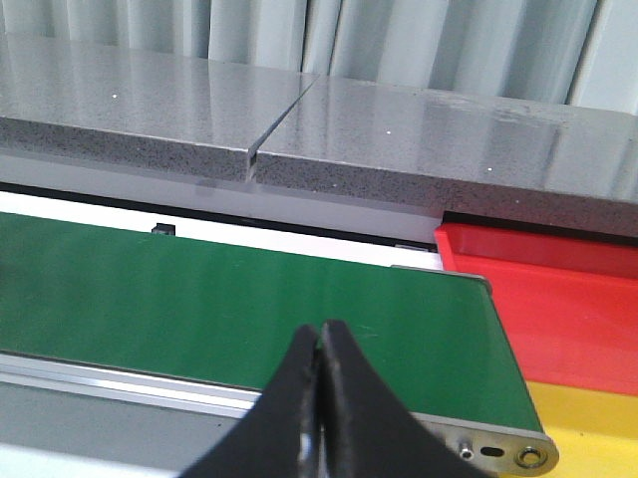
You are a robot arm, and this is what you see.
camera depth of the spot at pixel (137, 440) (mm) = 284
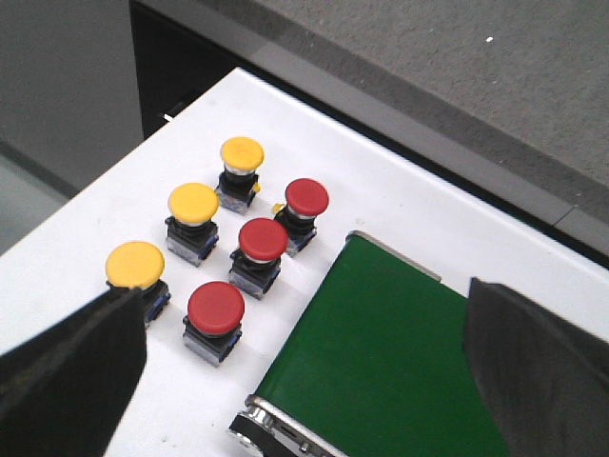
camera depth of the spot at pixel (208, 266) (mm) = 413
